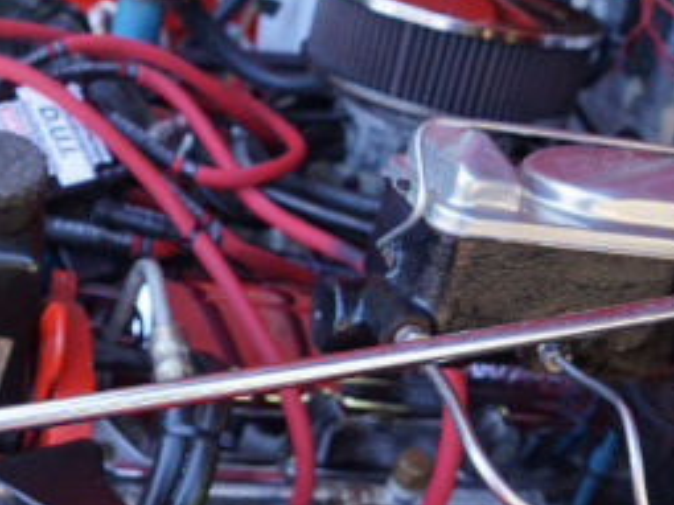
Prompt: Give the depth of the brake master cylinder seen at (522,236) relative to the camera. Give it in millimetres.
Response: 787 millimeters

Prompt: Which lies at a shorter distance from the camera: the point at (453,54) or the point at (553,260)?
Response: the point at (553,260)

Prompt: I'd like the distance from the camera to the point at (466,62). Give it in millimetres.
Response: 1044 millimeters

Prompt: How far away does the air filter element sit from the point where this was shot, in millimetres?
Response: 1036 millimeters

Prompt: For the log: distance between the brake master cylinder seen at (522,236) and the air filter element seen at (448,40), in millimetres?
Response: 293 millimeters

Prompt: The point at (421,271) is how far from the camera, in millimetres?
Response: 805 millimeters

